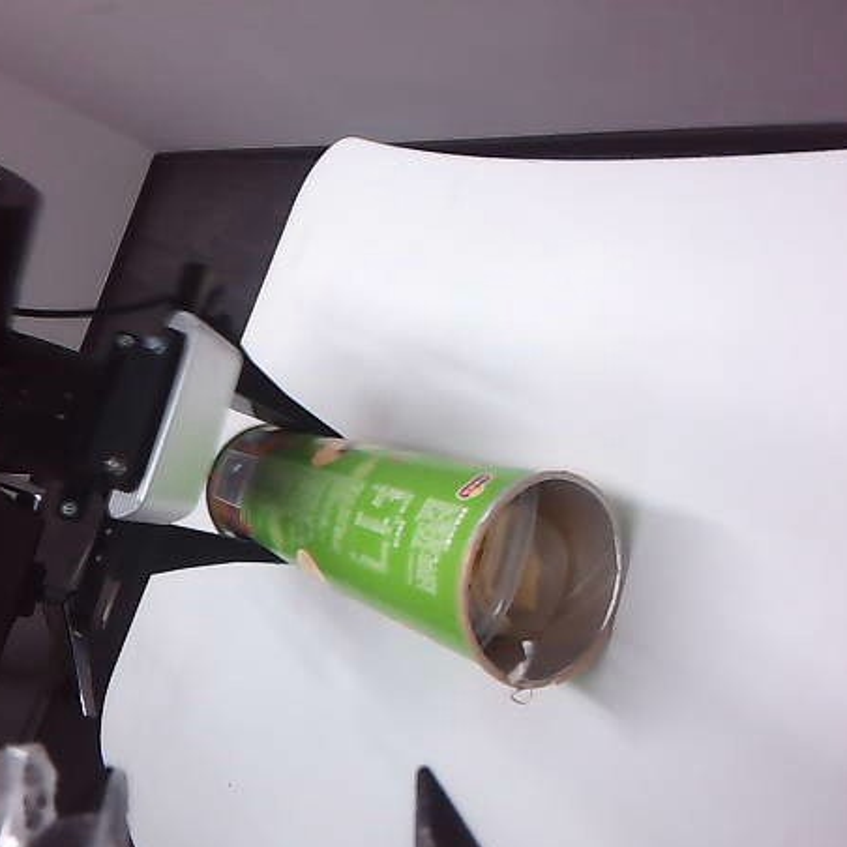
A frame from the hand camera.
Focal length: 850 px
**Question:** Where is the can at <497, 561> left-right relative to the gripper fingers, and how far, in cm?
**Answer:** 5.5 centimetres to the right.

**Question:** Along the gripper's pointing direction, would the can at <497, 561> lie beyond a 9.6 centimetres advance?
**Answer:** Yep.

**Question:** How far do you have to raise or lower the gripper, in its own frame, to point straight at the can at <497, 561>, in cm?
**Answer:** 9.3 centimetres down.

